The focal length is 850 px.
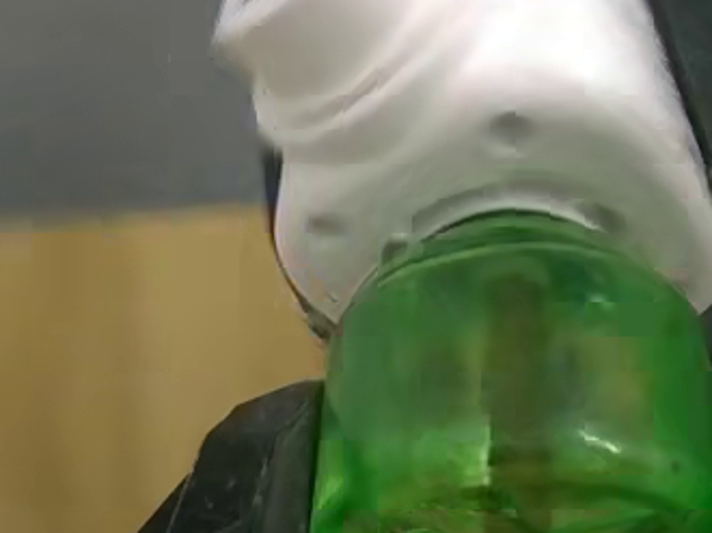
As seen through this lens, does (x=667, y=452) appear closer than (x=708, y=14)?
Yes

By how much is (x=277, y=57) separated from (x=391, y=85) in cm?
1.2

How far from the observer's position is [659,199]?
0.291 feet

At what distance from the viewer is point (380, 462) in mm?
74

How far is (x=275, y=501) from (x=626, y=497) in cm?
3.0

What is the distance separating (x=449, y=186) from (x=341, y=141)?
0.012 meters

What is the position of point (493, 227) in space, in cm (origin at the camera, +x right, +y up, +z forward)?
(1.3, 0.4, 8.1)

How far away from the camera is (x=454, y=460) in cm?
7.0

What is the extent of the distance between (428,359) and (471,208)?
0.020 meters

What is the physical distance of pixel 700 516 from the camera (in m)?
0.070

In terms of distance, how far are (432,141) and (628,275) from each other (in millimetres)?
24

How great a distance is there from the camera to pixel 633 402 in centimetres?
7.2

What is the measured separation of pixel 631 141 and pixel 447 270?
0.023 metres

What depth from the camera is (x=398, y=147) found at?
0.090m

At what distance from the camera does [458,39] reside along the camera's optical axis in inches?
3.41

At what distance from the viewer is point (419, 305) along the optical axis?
0.081 m

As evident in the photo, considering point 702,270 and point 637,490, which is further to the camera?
point 702,270

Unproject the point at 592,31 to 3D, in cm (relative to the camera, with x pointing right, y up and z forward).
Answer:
(2.4, 2.4, 8.7)

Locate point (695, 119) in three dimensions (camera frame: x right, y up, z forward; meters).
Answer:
(0.037, 0.016, 0.092)

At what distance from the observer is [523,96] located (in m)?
0.084
